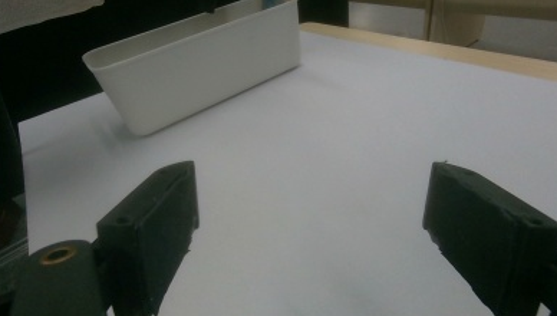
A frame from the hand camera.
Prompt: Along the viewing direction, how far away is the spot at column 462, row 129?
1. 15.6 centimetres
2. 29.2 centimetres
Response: 2

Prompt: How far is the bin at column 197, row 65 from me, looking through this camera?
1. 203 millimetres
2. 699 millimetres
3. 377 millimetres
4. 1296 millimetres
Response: 3

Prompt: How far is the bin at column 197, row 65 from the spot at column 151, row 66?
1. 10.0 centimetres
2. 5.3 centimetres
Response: 2

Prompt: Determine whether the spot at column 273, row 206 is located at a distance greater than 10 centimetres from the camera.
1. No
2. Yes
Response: 2

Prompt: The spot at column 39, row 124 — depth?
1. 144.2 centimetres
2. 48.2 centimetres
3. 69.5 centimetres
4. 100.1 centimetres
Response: 2

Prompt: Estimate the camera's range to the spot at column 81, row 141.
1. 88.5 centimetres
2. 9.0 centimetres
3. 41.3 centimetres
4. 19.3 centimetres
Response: 3

